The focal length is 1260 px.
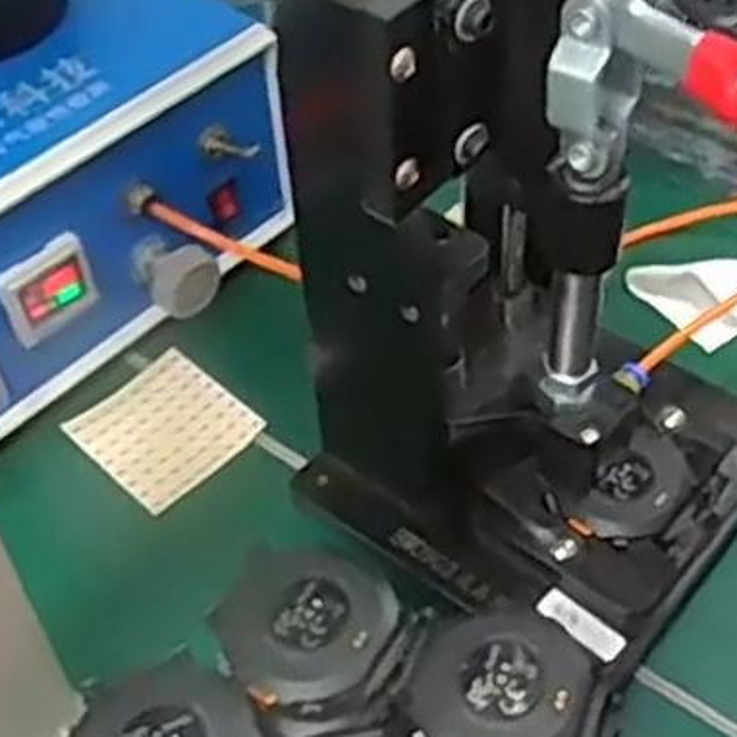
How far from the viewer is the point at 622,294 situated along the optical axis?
53.1 cm

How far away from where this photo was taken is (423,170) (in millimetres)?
338

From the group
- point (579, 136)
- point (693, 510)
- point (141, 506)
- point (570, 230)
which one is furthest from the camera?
point (141, 506)

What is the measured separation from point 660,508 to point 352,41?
7.89 inches

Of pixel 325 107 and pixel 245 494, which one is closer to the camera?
pixel 325 107

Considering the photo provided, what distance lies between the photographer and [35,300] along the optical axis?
46.1 centimetres

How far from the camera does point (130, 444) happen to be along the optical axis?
0.491 meters

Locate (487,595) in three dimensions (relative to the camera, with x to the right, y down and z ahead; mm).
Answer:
(39, 75, 418)

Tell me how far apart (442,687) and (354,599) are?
36 mm

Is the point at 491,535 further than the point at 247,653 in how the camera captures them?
Yes

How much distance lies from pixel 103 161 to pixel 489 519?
19.2cm

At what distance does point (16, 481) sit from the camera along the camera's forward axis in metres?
0.475

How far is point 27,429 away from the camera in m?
0.487

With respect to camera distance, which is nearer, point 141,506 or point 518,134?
point 518,134

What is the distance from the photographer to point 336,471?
0.453m

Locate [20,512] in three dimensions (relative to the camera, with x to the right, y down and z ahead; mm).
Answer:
(-125, 52, 466)

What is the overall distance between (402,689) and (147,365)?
22.5 centimetres

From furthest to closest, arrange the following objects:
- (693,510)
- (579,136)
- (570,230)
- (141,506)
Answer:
(141,506)
(693,510)
(570,230)
(579,136)

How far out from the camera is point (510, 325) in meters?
0.448

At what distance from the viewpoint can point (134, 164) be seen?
0.473 metres

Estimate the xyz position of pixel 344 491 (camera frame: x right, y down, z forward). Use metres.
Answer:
(-0.008, 0.043, 0.447)

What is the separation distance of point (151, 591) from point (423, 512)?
0.099 meters

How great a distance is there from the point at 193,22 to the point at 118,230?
8.7 centimetres
